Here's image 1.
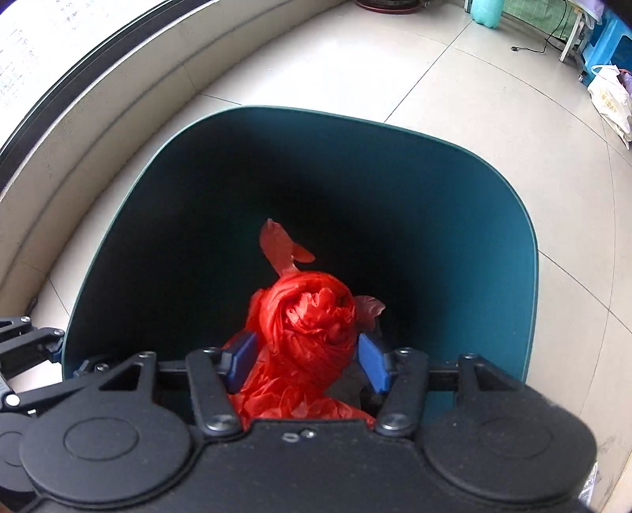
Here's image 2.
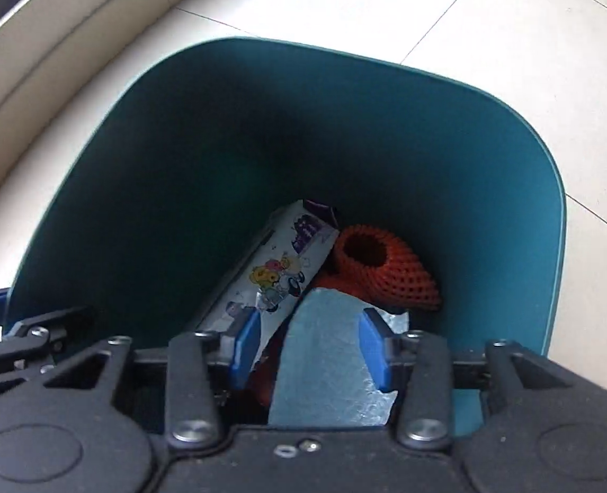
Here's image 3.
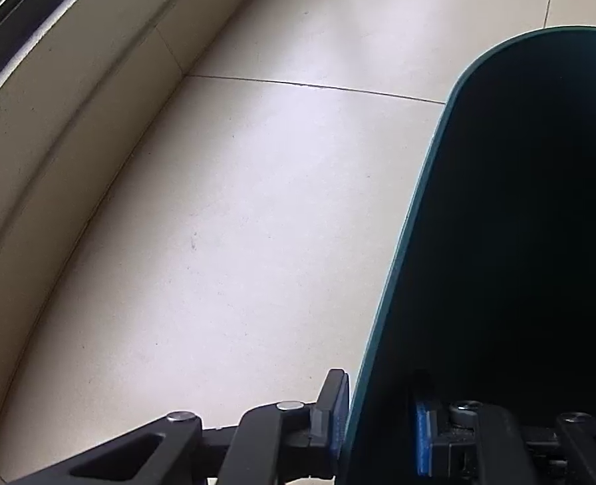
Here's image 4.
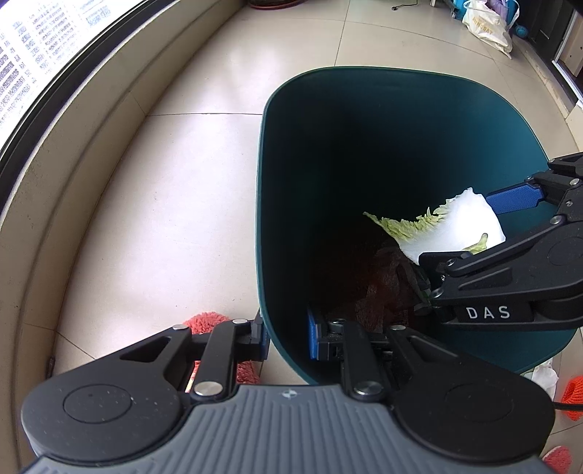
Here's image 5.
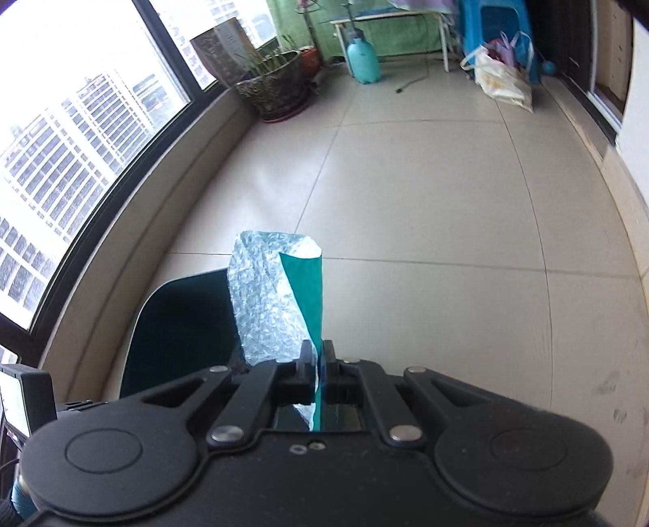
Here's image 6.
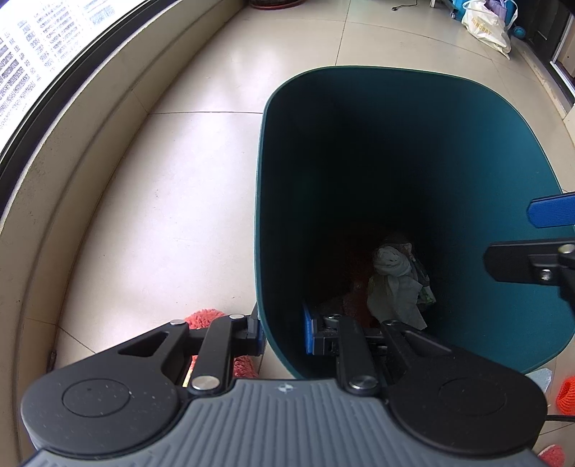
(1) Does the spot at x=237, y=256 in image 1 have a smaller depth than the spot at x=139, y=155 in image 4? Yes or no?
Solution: Yes
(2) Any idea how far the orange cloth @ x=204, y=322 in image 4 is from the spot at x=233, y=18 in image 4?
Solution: About 105.0 cm
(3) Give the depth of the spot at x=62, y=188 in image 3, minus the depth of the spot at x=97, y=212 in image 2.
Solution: 31.6 cm
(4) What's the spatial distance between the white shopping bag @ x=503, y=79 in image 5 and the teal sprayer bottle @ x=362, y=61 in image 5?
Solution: About 60.7 cm
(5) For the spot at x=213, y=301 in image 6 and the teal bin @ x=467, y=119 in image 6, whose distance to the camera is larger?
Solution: The spot at x=213, y=301 in image 6
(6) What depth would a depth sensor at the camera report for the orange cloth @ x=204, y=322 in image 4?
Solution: About 35.7 cm
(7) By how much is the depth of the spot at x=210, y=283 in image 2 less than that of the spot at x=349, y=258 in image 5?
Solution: 28.3 cm
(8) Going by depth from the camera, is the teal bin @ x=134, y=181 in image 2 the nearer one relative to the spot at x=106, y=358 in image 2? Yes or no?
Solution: No
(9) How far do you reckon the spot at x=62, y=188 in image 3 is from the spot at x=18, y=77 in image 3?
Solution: About 14.6 cm
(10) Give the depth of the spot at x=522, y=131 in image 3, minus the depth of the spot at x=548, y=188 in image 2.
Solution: 2.8 cm
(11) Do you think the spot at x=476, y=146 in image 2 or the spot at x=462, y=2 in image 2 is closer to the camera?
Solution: The spot at x=476, y=146 in image 2
